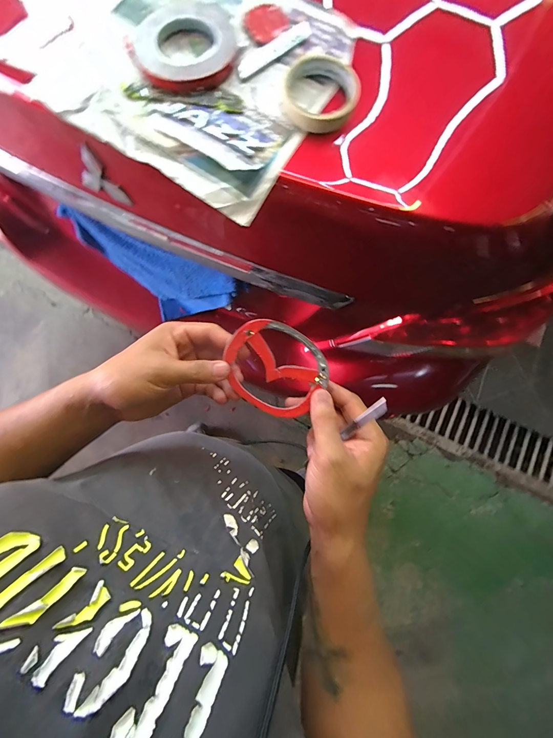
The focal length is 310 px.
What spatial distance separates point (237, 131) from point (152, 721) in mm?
506

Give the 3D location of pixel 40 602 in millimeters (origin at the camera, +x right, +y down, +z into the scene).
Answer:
(-132, 130, 174)

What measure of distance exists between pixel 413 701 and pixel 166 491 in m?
1.58

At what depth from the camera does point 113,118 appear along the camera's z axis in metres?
0.37

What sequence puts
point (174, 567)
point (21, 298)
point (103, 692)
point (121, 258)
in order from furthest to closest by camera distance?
1. point (21, 298)
2. point (121, 258)
3. point (174, 567)
4. point (103, 692)

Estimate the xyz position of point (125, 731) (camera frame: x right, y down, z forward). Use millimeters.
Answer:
(-71, 170, 146)

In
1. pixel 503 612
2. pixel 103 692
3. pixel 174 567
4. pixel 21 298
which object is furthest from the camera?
pixel 21 298

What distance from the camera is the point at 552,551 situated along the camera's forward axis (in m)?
1.34

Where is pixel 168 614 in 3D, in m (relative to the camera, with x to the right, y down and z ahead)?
(-0.069, 0.156, 0.197)

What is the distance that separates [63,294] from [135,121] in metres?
1.49

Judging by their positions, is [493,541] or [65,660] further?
[493,541]

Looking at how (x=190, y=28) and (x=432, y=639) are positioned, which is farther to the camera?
(x=432, y=639)

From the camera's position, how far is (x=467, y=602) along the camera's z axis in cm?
135.0

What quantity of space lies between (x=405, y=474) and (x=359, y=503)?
126.6 centimetres

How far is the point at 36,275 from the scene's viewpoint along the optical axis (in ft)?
5.07

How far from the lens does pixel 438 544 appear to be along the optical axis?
1311 millimetres

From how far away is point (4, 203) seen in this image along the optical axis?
2.694ft

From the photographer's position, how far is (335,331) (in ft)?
2.38

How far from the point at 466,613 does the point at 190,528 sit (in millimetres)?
1640

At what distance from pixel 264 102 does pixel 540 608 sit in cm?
188.9

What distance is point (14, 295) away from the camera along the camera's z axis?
5.136 feet

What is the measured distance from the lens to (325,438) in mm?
268

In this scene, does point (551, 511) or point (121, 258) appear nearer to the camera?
point (121, 258)
